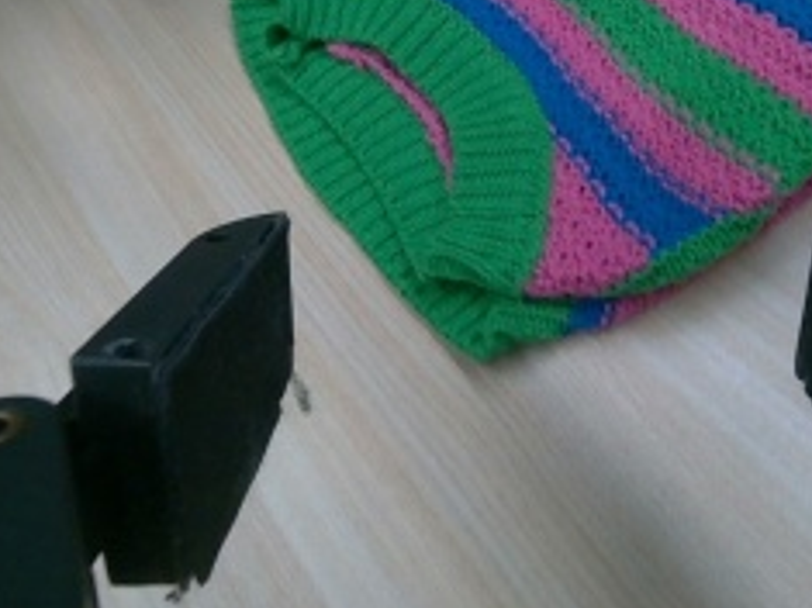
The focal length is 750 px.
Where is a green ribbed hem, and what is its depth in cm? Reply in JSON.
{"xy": [450, 229], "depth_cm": 17.3}
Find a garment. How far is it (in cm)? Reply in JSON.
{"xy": [568, 74], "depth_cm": 18.7}
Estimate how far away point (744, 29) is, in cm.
17.5
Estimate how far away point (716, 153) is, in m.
0.164
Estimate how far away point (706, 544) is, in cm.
14.6
